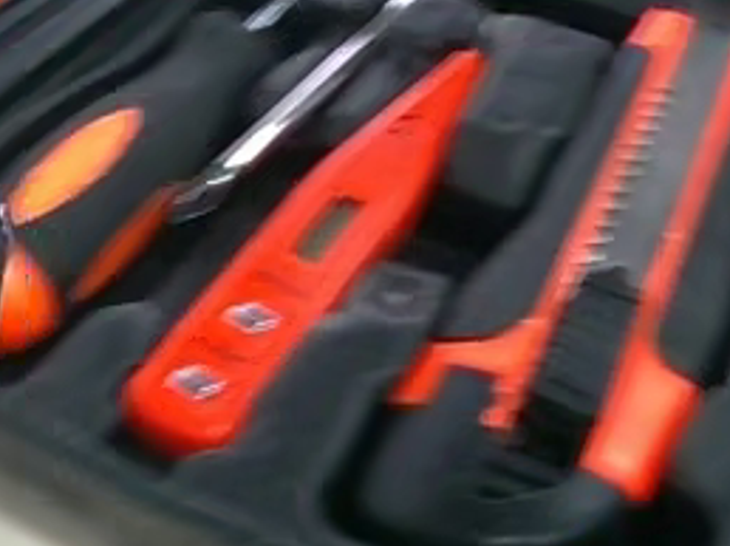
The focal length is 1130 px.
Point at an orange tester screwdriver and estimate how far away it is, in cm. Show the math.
Position in the image: (558, 383)
Edge pixels: (501, 247), (720, 359)
Size in the image = sqrt((720 - 501)^2 + (359 - 247)^2) = 246 px
Physical size ≈ 3.7 cm
Depth = focal length * physical size / size in the image = 1130 * 3.7 / 246 = 17.0 cm
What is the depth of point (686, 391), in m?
0.158
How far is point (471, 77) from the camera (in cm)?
21.5
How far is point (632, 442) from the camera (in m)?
0.151
